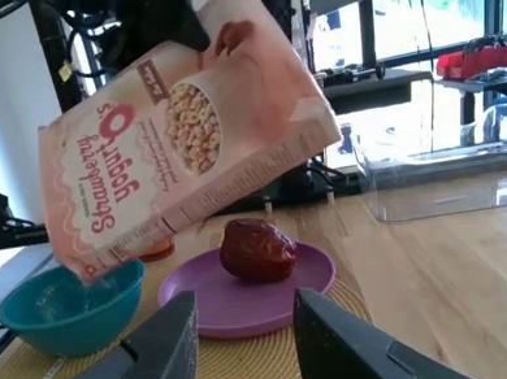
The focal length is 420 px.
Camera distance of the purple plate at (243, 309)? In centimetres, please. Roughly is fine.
45cm

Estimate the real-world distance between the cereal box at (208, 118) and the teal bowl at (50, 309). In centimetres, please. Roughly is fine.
28cm

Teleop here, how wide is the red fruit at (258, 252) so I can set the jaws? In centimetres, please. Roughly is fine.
8cm

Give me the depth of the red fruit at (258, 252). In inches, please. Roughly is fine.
18in

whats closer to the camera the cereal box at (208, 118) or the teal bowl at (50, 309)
The cereal box

